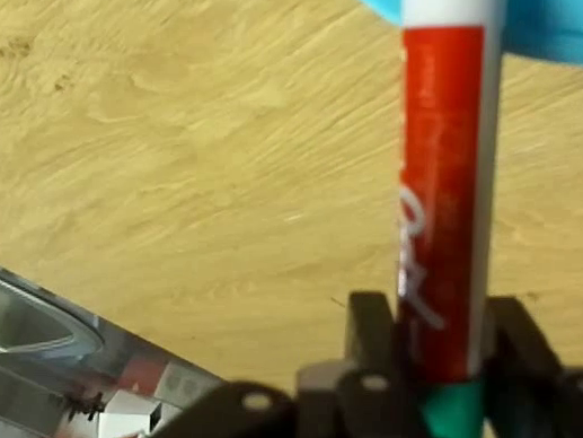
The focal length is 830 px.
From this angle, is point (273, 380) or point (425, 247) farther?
point (273, 380)

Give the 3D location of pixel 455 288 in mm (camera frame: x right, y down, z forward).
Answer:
(29, 12, 146)

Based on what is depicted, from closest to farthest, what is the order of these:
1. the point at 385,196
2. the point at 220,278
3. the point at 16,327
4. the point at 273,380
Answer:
the point at 385,196, the point at 220,278, the point at 273,380, the point at 16,327

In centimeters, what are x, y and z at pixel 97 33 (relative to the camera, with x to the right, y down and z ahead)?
(-7.7, -7.3, 33.1)

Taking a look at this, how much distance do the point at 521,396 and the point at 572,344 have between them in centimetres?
34.6

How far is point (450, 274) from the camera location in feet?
0.476

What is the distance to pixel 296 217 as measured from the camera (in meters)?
0.427

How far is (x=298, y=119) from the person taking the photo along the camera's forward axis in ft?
1.140

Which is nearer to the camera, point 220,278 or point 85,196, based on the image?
point 85,196

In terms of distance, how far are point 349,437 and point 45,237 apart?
1.586 ft

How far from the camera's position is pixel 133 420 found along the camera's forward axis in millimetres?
1145

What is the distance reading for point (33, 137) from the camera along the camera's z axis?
0.432 metres

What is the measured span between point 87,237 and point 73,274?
3.64 inches

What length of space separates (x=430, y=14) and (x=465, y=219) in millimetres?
35

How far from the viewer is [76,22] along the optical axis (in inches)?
12.96

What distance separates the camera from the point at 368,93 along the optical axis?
318 mm

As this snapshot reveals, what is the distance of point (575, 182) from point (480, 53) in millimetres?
209

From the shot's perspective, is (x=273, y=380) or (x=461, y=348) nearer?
(x=461, y=348)

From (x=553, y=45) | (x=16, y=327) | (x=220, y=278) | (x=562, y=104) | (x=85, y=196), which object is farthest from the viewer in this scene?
(x=16, y=327)

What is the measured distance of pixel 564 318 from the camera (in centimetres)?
43.8

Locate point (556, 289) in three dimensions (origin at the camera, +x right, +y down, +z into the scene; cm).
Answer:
(13.1, 3.5, 41.2)

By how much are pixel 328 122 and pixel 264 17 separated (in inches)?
2.46

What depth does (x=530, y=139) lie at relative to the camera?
314 mm
